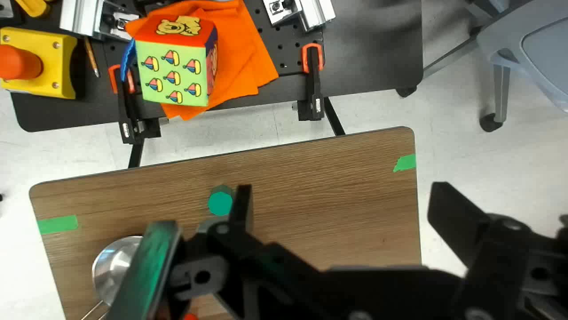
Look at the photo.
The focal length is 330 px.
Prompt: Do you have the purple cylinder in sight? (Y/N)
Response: N.

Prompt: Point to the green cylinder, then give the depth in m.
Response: column 220, row 203, 0.50 m

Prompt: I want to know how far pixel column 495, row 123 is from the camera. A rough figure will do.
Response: 1.26 m.

